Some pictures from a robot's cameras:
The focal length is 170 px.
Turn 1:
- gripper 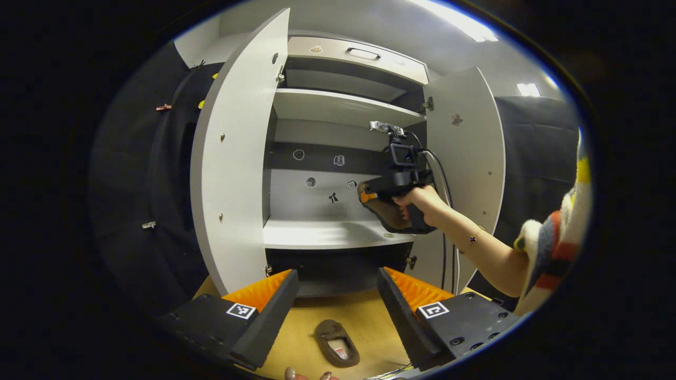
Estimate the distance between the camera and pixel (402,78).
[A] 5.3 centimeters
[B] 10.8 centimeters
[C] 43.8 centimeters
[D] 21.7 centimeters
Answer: [C] 43.8 centimeters
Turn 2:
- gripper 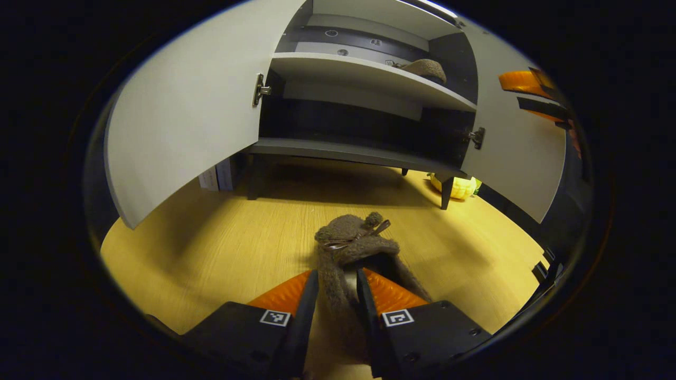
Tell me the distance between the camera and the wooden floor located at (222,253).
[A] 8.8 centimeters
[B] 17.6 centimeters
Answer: [B] 17.6 centimeters
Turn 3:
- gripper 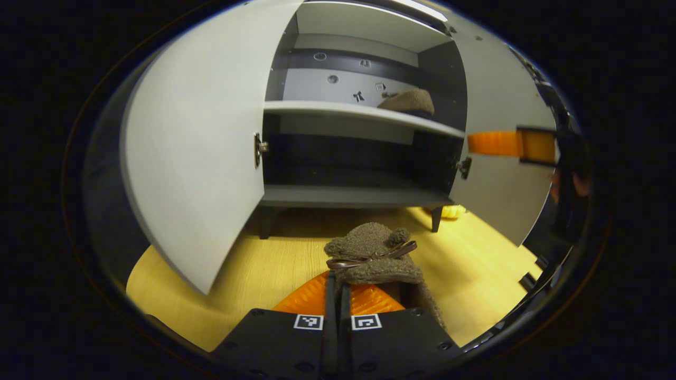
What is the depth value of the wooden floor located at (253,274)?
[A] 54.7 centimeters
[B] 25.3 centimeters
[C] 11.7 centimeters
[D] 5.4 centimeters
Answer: [B] 25.3 centimeters
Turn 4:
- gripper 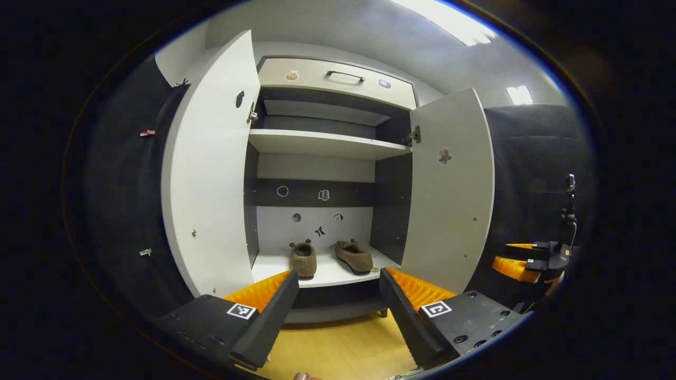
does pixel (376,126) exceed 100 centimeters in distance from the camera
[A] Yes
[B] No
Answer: [B] No
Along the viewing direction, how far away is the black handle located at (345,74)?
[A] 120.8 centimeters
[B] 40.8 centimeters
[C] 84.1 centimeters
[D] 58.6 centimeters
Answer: [B] 40.8 centimeters
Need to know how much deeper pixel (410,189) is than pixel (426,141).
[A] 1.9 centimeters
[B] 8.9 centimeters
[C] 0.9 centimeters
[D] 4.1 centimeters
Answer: [B] 8.9 centimeters
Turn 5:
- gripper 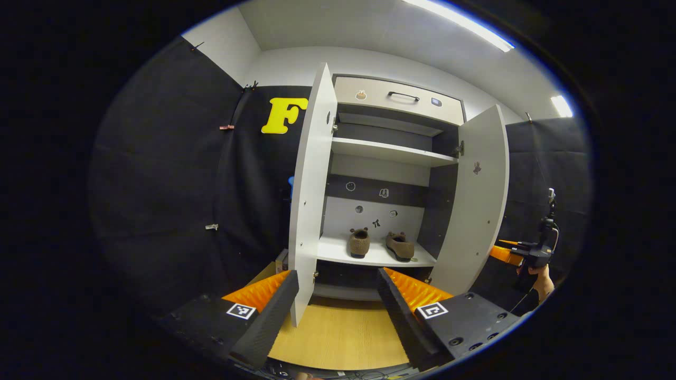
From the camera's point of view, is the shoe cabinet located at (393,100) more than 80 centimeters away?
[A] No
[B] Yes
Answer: [A] No
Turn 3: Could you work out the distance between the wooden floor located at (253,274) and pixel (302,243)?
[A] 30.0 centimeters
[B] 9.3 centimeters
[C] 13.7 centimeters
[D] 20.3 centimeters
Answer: [C] 13.7 centimeters
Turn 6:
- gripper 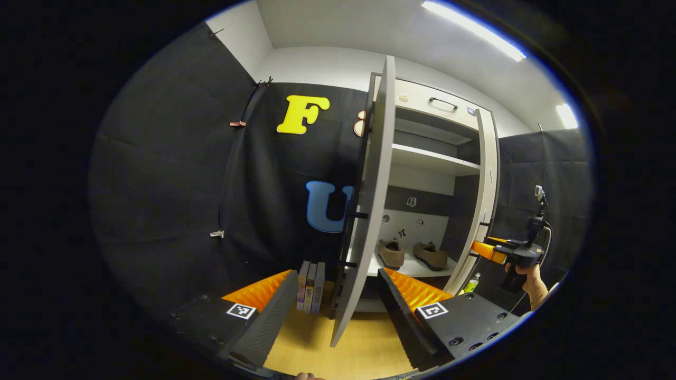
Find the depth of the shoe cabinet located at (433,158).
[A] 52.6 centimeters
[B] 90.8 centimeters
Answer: [A] 52.6 centimeters
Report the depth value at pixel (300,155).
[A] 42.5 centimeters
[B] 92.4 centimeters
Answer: [B] 92.4 centimeters
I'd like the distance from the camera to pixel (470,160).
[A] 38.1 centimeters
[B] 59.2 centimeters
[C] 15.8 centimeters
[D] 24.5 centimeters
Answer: [B] 59.2 centimeters
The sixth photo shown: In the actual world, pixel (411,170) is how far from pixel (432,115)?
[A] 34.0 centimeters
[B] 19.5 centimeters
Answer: [A] 34.0 centimeters
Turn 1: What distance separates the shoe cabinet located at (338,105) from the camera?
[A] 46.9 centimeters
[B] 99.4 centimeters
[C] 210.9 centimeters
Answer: [A] 46.9 centimeters
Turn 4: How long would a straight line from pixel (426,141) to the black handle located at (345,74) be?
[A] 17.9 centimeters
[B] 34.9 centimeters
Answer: [B] 34.9 centimeters
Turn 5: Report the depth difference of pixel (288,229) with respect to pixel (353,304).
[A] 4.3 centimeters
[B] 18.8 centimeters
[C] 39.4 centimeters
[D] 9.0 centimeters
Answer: [C] 39.4 centimeters
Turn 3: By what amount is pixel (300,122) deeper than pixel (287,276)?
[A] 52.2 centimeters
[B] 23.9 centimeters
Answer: [B] 23.9 centimeters
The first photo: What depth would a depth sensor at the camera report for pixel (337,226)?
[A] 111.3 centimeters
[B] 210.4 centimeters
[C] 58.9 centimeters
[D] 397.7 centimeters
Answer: [C] 58.9 centimeters
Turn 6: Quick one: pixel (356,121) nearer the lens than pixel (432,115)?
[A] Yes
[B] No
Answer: [B] No
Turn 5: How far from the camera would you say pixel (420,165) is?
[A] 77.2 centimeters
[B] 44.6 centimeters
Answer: [A] 77.2 centimeters
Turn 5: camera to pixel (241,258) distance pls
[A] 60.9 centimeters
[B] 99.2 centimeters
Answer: [B] 99.2 centimeters
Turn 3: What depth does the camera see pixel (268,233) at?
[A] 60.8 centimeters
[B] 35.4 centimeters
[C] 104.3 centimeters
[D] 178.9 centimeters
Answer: [B] 35.4 centimeters
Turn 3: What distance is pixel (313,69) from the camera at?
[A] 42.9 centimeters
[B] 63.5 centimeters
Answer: [A] 42.9 centimeters
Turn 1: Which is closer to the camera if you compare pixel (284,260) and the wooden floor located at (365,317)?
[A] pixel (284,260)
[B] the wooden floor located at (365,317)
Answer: [B] the wooden floor located at (365,317)
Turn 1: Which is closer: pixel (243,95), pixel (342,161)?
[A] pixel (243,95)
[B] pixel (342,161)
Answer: [A] pixel (243,95)
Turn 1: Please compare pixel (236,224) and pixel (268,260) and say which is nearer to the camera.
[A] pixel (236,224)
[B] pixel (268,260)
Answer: [A] pixel (236,224)
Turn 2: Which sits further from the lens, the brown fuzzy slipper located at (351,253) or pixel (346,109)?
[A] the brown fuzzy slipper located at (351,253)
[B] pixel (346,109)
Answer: [B] pixel (346,109)
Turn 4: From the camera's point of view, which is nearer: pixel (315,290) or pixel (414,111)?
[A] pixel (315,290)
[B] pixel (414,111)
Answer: [B] pixel (414,111)
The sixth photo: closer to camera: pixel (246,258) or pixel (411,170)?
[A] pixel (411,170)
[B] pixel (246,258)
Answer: [A] pixel (411,170)
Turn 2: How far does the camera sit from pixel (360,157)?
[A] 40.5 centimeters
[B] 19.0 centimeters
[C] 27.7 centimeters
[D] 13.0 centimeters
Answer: [C] 27.7 centimeters
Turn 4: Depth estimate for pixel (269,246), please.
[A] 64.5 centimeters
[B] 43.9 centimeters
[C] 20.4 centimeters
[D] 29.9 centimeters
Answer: [A] 64.5 centimeters
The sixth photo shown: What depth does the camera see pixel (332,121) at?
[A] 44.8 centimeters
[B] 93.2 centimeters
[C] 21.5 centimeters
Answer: [B] 93.2 centimeters
